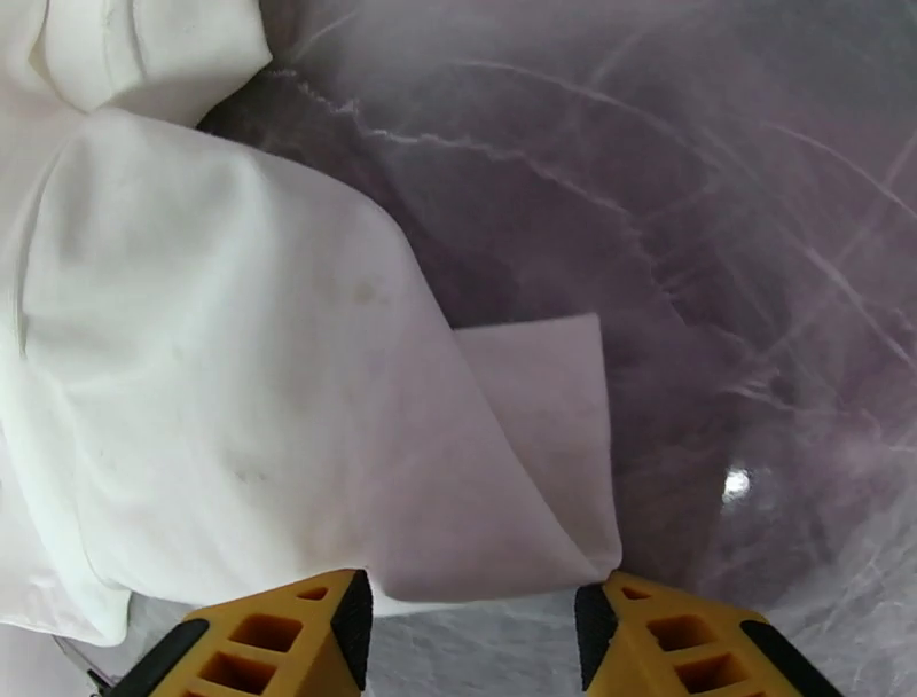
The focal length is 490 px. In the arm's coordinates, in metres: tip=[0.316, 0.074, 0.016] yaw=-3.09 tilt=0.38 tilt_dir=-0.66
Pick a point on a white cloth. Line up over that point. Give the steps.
White cloth: at (247, 405)
Where the gripper would land: (483, 591)
Error right in the image ≈ -0.049 m
Error up in the image ≈ 0.037 m
Image right, in the arm's axes = (cos(yaw), sin(yaw)) = (cos(-3.09), sin(-3.09)) = (-0.999, -0.052)
Image up, in the arm's axes = (-sin(yaw), cos(yaw)) = (0.052, -0.999)
Move = error right · image right + error up · image up = -0.049 · (-0.999, -0.052) + 0.037 · (0.052, -0.999) = (0.051, -0.034) m
Target = tip + move = (0.316, 0.074) + (0.051, -0.034) = (0.367, 0.040) m
Distance to move = √(0.051² + (-0.034)²) = 0.061 m
Lined up before moving (within 0.02 m)? 0.061 ≥ 0.02, so no
